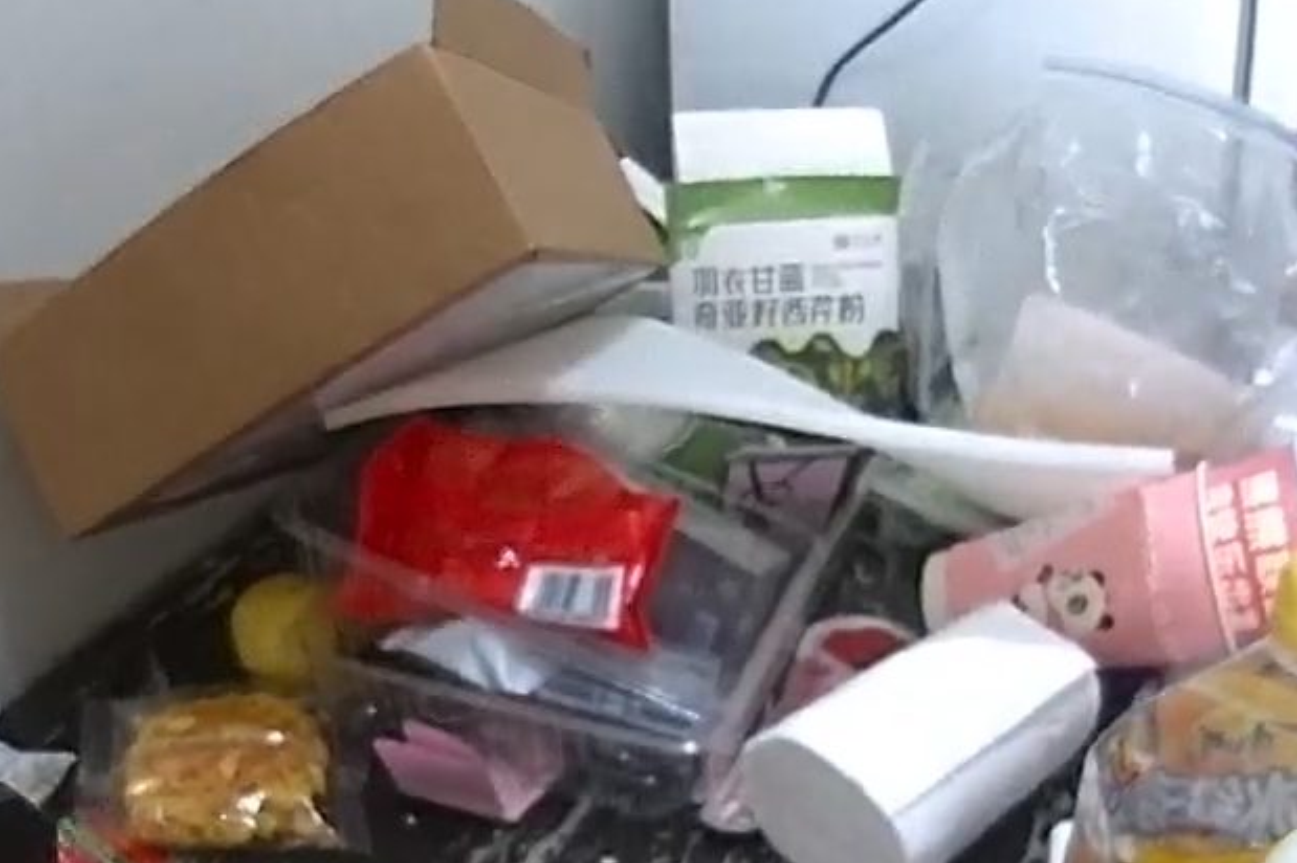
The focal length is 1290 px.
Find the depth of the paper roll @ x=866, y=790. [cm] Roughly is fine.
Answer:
approx. 43 cm
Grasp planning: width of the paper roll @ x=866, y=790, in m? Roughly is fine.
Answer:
approx. 0.07 m
